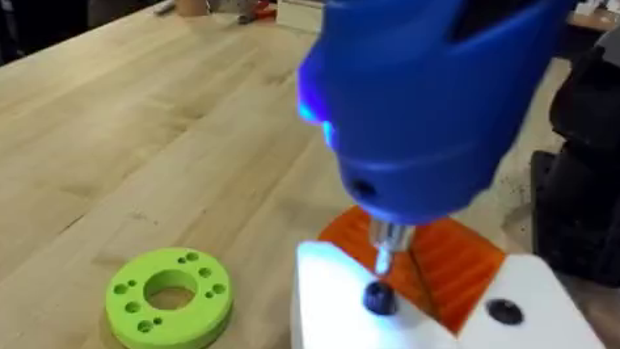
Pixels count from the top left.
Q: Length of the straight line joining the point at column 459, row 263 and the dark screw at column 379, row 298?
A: ~0.037 m
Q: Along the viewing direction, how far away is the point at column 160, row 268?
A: Around 0.344 m.
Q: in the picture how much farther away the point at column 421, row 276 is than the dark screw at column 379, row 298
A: That's about 0.031 m.
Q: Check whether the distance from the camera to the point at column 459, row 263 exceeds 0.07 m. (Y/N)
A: Y.
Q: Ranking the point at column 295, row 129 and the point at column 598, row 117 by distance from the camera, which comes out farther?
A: Probably the point at column 295, row 129.
